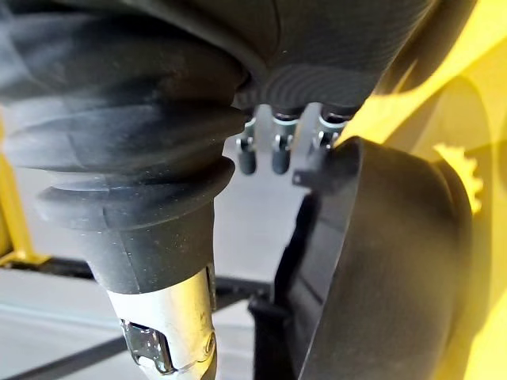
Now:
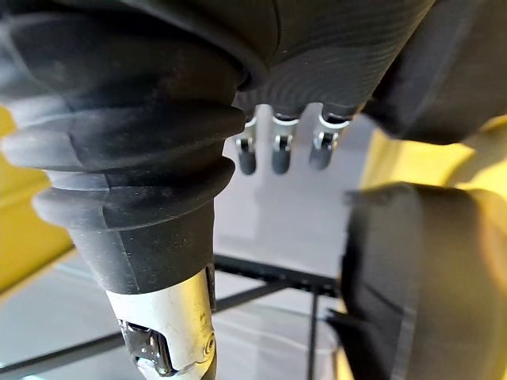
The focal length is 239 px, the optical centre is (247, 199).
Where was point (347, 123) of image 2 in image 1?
on the gripper
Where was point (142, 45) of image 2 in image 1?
on the gripper
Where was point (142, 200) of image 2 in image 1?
on the gripper
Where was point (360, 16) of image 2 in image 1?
on the gripper
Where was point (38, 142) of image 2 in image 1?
on the gripper
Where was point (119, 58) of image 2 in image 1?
on the gripper
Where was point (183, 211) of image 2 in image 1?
on the gripper
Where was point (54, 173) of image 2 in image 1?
on the gripper
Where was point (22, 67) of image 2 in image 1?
on the gripper
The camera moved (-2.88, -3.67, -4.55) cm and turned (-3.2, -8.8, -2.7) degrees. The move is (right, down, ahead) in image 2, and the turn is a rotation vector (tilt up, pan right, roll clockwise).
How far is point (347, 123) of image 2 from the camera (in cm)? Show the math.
Match in image 1: it moves with the camera, so can't triangulate
Estimated depth ~ 12.3 cm
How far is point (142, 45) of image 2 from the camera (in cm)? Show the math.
Match in image 1: it moves with the camera, so can't triangulate
Estimated depth ~ 4.1 cm
